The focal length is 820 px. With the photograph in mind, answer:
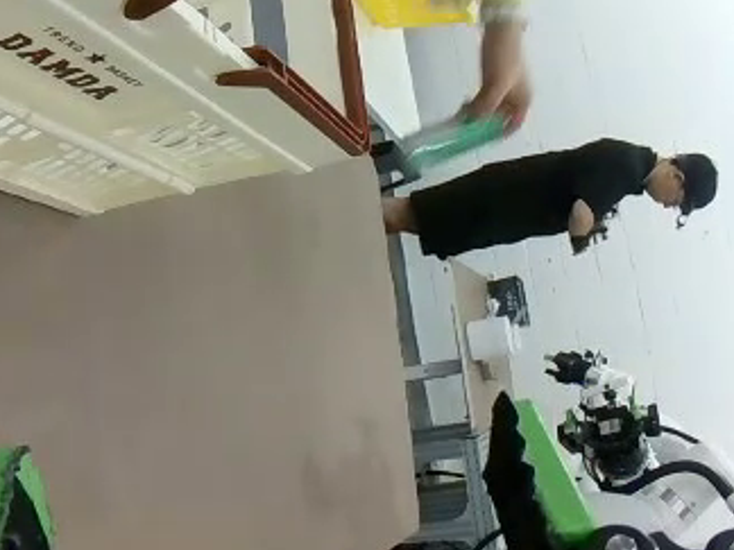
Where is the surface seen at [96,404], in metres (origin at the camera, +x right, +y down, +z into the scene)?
(-0.178, 0.087, 0.519)

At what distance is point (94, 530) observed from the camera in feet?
1.605

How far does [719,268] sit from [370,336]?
3716 mm

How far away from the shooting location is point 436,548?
2.925m

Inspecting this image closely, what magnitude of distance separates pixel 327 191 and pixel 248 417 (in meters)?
0.409

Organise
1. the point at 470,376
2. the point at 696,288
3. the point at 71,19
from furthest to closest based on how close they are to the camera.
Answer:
the point at 696,288 > the point at 470,376 > the point at 71,19

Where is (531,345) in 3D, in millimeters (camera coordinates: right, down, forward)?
(931, 400, 4573)

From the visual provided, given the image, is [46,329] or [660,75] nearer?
[46,329]

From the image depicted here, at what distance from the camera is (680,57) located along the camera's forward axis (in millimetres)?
4415

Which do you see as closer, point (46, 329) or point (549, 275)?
point (46, 329)

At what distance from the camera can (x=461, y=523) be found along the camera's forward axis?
9.607 feet

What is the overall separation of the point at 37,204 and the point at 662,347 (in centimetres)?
431.4

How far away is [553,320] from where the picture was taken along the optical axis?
455.1cm

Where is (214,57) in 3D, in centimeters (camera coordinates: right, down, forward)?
(-6.3, -9.0, 32.8)

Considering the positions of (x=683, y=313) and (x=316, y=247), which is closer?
(x=316, y=247)

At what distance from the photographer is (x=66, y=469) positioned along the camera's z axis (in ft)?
1.565

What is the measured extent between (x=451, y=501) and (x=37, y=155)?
109.12 inches

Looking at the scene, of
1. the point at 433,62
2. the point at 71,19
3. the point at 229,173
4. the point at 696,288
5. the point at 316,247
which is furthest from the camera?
the point at 433,62

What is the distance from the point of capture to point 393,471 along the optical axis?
113.2 centimetres

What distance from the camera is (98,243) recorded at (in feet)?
1.799

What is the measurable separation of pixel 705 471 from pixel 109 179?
41.50 inches

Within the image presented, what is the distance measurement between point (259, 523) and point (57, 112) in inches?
18.51

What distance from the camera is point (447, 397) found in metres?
3.984
